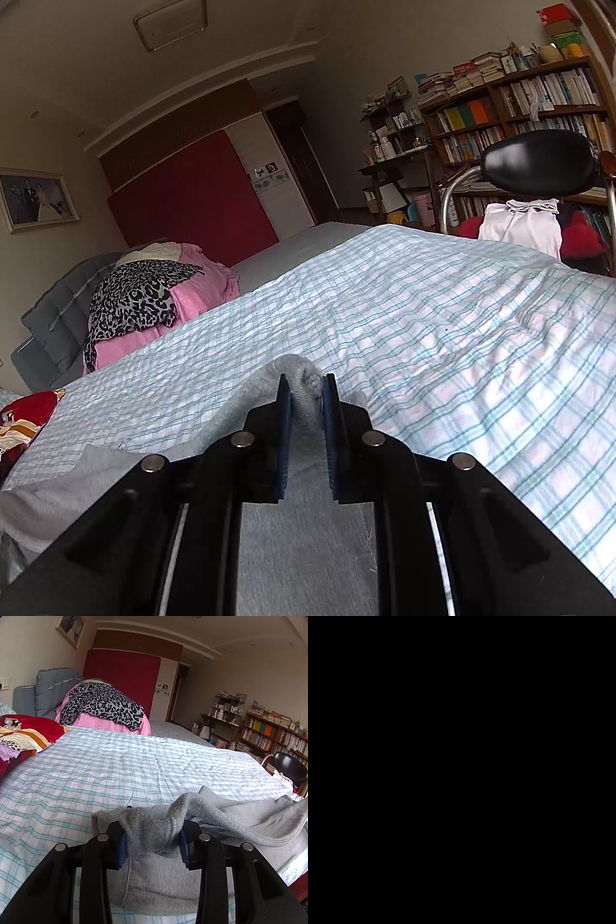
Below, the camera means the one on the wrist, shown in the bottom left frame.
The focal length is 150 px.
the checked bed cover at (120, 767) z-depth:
47 centimeters
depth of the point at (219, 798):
38 centimeters
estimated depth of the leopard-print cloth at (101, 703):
99 centimeters
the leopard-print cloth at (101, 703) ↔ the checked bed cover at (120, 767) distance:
78 centimeters
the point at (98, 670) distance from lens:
272 centimeters
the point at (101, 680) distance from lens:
177 centimeters
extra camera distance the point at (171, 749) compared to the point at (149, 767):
20 centimeters
